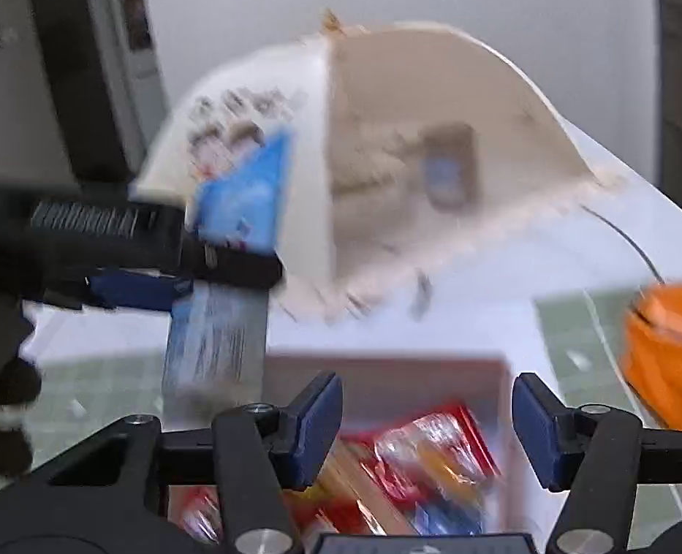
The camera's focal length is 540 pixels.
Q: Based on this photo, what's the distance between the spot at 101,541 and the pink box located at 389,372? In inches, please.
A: 11.6 inches
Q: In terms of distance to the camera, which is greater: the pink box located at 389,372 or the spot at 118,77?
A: the spot at 118,77
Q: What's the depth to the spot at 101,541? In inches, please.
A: 2.2 inches
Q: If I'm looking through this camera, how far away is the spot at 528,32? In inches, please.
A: 65.1 inches
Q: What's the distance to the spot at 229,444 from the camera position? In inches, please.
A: 3.3 inches
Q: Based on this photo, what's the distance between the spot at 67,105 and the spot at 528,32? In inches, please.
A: 107.8 inches
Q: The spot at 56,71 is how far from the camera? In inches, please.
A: 113.3 inches
